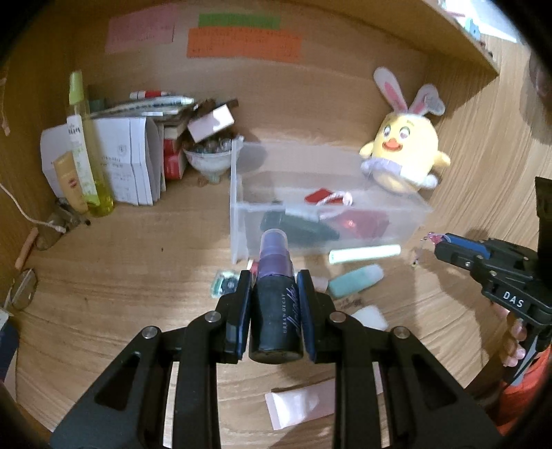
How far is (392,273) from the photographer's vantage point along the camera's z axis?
23.9 cm

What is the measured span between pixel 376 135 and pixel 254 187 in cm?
30.7

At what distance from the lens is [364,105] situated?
38.9 centimetres

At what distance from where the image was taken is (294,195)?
0.342 m

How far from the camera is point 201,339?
0.063m

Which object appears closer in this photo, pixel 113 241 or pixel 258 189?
pixel 113 241

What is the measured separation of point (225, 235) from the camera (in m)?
0.256

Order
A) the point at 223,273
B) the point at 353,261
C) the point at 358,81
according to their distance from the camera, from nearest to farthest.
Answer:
the point at 223,273 < the point at 353,261 < the point at 358,81

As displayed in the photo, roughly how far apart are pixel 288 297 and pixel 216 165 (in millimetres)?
281

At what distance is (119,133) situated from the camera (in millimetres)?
201

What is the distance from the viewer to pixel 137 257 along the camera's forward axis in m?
0.206

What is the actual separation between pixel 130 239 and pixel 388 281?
32.7cm

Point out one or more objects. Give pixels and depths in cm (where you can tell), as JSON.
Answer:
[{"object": "clear plastic bin", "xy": [238, 193]}, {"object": "red packet", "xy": [366, 223], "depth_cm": 22.3}, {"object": "pink tube", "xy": [297, 404], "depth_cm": 11.5}, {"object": "dark bottle", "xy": [297, 230], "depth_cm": 21.2}, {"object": "yellow plush chick", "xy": [404, 159], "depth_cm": 33.2}, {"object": "teal tube", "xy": [355, 282], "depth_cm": 20.9}]

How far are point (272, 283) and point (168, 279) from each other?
14.6 centimetres

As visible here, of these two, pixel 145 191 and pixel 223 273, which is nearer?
pixel 223 273

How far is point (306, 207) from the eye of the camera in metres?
0.190

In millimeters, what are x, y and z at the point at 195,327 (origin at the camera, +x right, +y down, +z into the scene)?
(-30, 39, 68)

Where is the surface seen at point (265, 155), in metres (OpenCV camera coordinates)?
(-0.017, -0.103, 0.311)
